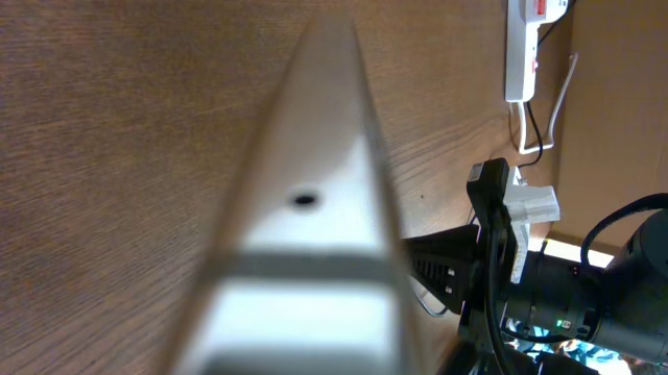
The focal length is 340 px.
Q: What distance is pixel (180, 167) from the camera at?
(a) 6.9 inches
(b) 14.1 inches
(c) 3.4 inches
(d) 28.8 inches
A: a
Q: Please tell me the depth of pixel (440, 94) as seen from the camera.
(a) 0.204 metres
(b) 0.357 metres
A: b
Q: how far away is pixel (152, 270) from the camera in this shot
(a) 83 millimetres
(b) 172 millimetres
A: b
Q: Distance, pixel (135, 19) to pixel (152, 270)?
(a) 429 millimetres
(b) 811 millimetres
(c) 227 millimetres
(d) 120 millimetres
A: d
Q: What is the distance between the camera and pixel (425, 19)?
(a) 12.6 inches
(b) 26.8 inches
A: a
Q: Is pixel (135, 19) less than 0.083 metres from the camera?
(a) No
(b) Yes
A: a
